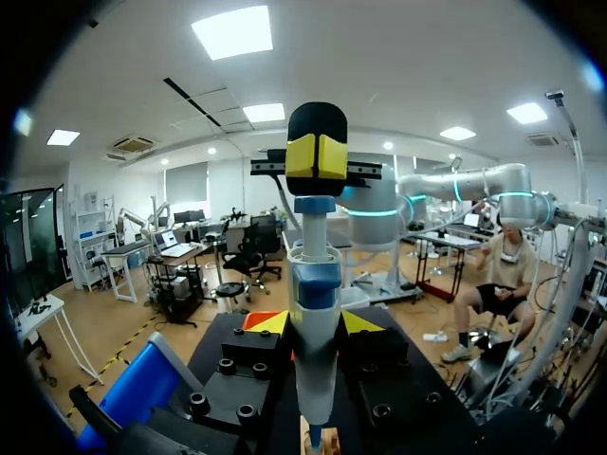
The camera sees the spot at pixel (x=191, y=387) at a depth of 195 mm.
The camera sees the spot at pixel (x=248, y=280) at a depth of 2984 mm.
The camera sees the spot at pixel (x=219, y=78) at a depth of 1482 mm.
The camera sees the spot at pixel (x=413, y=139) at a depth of 3602 mm.
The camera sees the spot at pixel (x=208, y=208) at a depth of 5028 mm.
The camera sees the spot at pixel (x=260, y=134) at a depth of 3356 mm.
